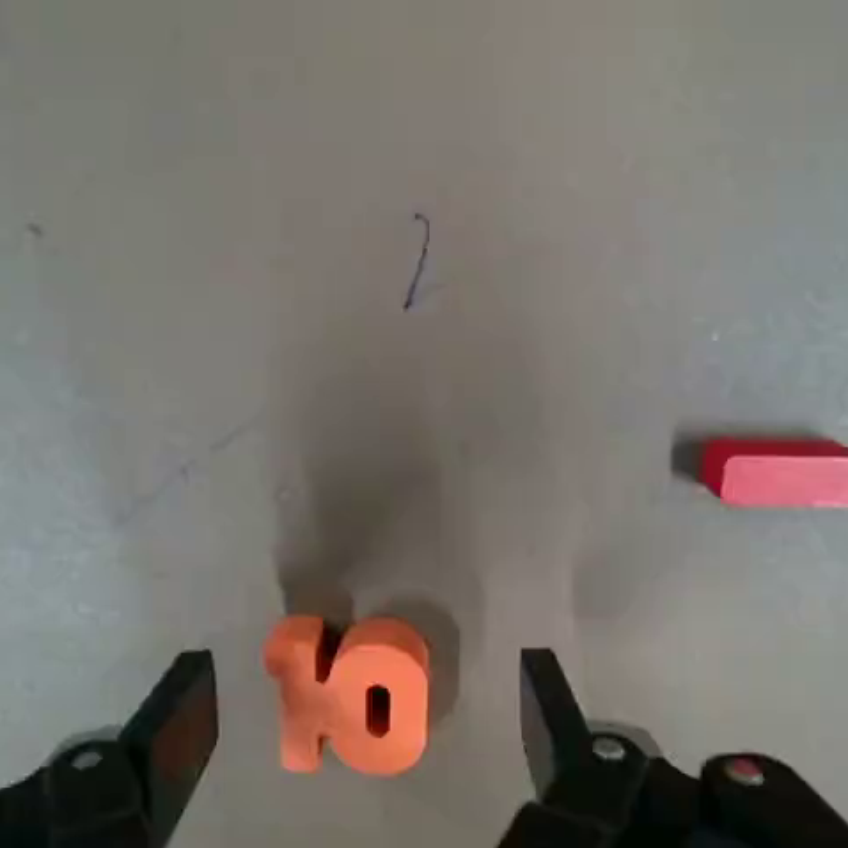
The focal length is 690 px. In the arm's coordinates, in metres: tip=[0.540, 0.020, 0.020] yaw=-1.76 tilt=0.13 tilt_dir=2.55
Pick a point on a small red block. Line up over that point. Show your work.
Small red block: pixel (753, 474)
Where the gripper would land: (375, 654)
Offset right in the picture ≈ 0.083 m
Offset up in the picture ≈ 0.045 m
Picture right, in the arm's axes = (cos(yaw), sin(yaw)) = (cos(-1.76), sin(-1.76)) = (-0.188, -0.982)
Picture up, in the arm's axes = (-sin(yaw), cos(yaw)) = (0.982, -0.188)
Move = offset right * picture right + offset up * picture up = 0.083 * (-0.188, -0.982) + 0.045 * (0.982, -0.188) = (0.029, -0.090) m
Target = tip + move = (0.540, 0.020) + (0.029, -0.090) = (0.569, -0.070) m
Length of the move = sqrt(0.029^2 + (-0.090)^2) = 0.095 m
Lined up already (within 0.02 m)? 0.095 >= 0.02, so no
